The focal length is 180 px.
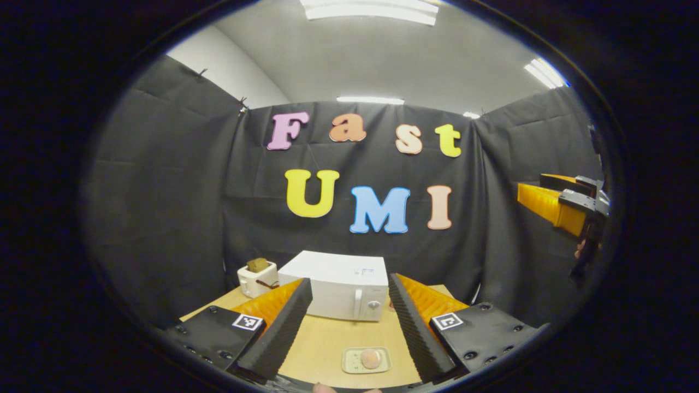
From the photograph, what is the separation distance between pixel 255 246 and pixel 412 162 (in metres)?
1.323

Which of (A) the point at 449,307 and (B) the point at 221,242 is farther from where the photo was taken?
(B) the point at 221,242

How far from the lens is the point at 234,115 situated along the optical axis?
1.144 meters

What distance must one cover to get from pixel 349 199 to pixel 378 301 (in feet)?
2.423

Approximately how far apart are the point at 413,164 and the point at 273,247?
119.6 cm

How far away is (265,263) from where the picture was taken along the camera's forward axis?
2.818ft

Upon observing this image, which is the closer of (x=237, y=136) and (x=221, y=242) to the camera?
(x=221, y=242)

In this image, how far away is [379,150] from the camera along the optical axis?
3.836 feet

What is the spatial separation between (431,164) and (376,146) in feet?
1.396

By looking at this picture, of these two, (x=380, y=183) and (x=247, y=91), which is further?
(x=247, y=91)

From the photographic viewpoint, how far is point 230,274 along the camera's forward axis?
103.3 cm

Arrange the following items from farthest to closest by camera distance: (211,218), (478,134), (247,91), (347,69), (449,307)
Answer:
(347,69), (247,91), (478,134), (211,218), (449,307)

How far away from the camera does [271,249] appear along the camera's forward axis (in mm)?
1109

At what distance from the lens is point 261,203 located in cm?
111.7

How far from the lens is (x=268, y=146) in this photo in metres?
1.197

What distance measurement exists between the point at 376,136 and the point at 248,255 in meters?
1.378

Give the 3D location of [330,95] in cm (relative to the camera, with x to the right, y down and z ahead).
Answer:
(-37.9, -233.7, 286.7)

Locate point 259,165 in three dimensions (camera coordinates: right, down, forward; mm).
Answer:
(-683, -292, 1172)

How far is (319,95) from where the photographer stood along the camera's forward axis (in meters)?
2.872

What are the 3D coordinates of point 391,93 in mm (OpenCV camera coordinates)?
(760, -2176, 2534)

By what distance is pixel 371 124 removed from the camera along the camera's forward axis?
1175 mm

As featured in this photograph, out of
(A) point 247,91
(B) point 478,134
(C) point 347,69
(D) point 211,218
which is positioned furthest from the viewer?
(C) point 347,69

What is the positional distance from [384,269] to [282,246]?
74.9cm
